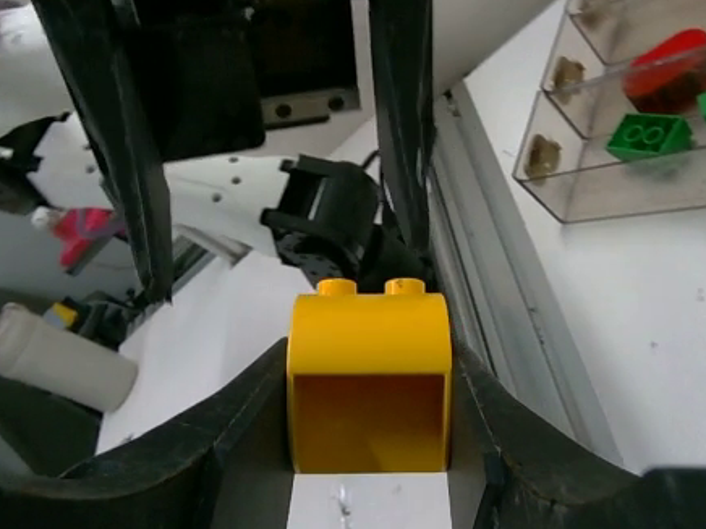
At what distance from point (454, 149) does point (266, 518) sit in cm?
57.4

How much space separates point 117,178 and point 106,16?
45mm

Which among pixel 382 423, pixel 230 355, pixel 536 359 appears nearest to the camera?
pixel 382 423

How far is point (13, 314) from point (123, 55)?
0.75 metres

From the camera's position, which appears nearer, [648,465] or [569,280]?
[648,465]

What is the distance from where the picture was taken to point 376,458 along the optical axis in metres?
0.13

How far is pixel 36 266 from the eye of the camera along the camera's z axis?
2.62 m

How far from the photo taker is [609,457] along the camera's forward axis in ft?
1.16

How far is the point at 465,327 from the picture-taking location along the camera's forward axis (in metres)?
0.49

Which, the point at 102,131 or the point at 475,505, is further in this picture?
the point at 102,131

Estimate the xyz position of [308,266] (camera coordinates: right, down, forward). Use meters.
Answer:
(-0.032, 0.001, 0.478)

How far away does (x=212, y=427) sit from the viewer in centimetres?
9.1

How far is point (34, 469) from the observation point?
1806 mm

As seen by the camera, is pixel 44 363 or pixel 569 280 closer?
pixel 569 280

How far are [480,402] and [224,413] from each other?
0.131 feet

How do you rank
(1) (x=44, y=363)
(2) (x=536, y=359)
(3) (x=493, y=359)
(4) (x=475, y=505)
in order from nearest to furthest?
1. (4) (x=475, y=505)
2. (2) (x=536, y=359)
3. (3) (x=493, y=359)
4. (1) (x=44, y=363)

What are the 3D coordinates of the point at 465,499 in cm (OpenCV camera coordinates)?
(1.7, 3.5, 9.3)

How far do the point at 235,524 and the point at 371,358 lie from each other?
1.69 inches

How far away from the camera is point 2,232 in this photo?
2.52 metres

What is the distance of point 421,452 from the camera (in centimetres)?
12.6

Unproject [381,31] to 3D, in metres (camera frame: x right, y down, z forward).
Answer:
(0.009, -0.070, 0.192)

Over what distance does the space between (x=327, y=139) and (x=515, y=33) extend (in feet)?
0.84

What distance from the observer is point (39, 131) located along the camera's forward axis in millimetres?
473
